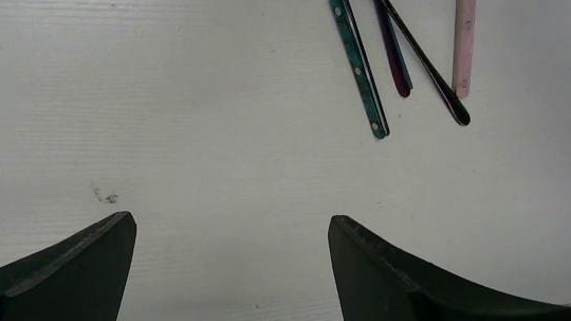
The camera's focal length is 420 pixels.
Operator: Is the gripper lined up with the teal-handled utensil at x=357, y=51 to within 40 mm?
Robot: no
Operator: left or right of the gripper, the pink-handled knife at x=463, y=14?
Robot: right
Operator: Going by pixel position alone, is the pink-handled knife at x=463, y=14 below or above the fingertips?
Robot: above
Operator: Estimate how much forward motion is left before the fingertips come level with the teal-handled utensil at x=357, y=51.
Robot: 7.3 in
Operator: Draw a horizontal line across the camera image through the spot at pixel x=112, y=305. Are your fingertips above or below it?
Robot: above
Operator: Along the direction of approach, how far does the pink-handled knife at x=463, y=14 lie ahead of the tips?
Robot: 8.9 in
